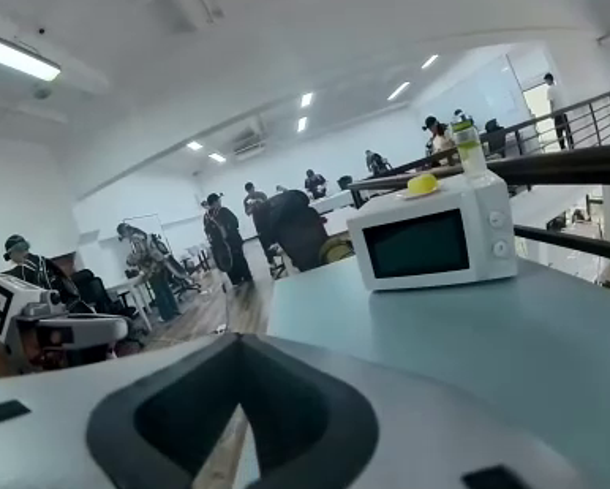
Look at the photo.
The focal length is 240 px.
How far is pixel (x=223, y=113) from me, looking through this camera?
Approximately 88.8 inches

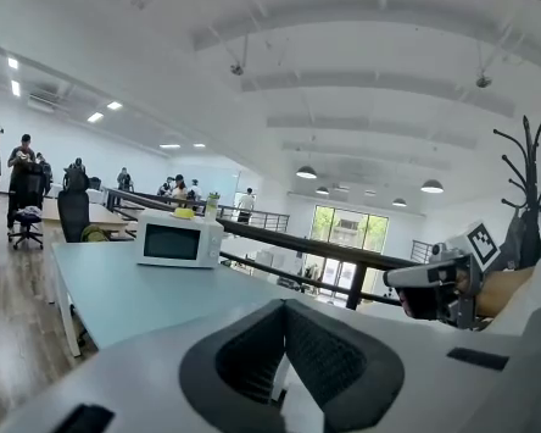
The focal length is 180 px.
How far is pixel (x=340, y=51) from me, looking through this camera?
Approximately 87.0 inches

